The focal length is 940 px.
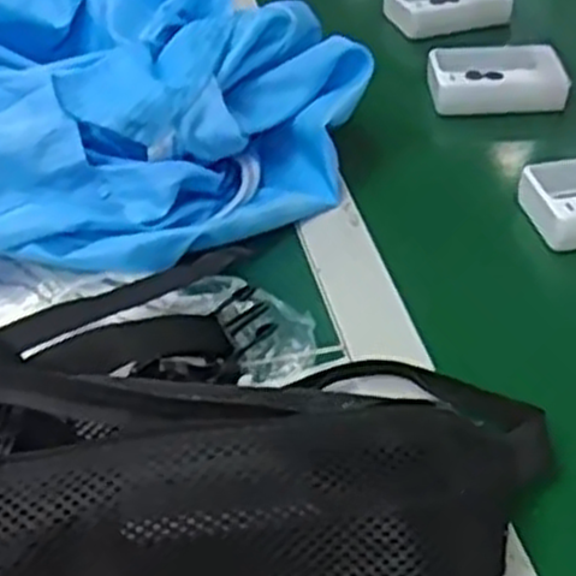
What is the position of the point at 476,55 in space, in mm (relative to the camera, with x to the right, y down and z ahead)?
(142, -174, 710)

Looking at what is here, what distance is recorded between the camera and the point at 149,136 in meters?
0.542

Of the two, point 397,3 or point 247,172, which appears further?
point 397,3

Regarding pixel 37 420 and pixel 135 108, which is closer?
pixel 37 420

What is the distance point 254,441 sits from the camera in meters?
0.347

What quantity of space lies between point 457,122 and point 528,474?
362 mm

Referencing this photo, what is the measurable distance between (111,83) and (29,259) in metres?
0.124

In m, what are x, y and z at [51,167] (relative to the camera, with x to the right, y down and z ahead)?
(-0.129, -0.065, 0.524)

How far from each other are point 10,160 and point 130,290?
0.115 meters

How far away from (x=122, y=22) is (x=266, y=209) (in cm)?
21.1

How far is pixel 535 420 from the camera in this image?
422 millimetres

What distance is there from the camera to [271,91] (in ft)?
1.996

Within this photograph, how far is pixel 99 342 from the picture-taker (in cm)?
41.8

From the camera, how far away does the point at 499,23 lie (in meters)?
0.794

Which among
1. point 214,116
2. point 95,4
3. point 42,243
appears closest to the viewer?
point 42,243

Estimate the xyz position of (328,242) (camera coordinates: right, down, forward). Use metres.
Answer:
(0.025, -0.027, 0.563)

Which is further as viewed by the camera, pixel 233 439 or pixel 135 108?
pixel 135 108

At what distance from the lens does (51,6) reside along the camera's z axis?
66.9cm

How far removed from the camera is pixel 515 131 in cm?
70.7

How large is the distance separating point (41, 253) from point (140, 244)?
51 mm

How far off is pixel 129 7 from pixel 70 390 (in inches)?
16.26

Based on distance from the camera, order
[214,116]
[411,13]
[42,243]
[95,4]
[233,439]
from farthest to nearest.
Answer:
[411,13]
[95,4]
[214,116]
[42,243]
[233,439]

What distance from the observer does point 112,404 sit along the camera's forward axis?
35.3 cm
